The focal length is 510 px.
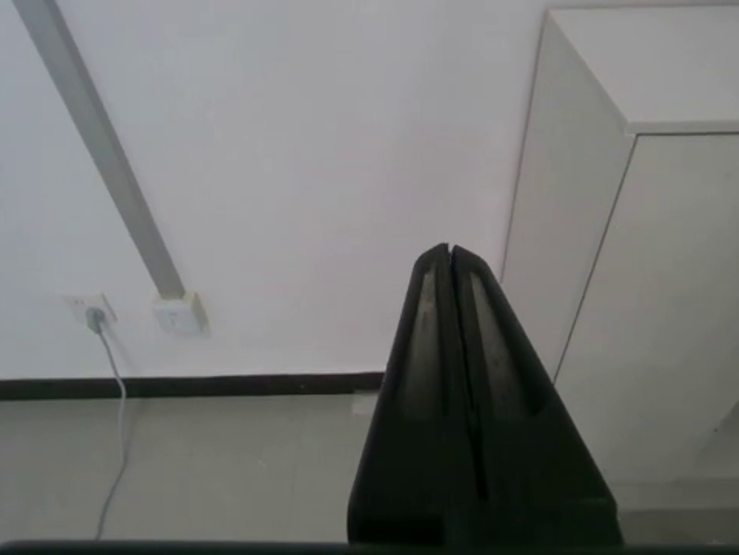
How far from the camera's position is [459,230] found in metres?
0.75

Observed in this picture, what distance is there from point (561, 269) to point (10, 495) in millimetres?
1046

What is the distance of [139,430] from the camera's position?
40.30 inches

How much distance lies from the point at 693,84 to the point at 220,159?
546 mm

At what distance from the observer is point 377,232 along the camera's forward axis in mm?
758

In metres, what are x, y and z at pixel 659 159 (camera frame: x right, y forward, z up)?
(0.209, 0.349, 0.085)

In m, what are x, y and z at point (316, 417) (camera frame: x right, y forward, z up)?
(-0.104, 1.012, -0.277)

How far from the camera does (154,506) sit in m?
0.93

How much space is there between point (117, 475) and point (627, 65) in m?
1.04

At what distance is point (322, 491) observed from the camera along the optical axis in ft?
3.01

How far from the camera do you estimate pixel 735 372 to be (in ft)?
1.78

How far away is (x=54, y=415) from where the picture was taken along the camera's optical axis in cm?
105.8

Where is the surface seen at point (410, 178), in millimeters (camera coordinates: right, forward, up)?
(56, 691, 136)

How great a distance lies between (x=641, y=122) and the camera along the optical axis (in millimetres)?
336

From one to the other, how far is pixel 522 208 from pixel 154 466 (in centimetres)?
81.8

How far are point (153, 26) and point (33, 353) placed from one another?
71.0cm

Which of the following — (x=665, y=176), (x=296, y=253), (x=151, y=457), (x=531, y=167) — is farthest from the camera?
(x=151, y=457)

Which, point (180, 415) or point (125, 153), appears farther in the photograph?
point (180, 415)

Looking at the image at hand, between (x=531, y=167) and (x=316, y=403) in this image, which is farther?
(x=316, y=403)

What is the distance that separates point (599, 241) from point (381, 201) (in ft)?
1.20

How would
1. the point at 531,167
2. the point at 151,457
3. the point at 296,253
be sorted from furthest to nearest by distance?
the point at 151,457 > the point at 296,253 > the point at 531,167

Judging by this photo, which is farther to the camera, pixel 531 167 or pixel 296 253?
pixel 296 253

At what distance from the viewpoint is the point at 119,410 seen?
1.05 meters
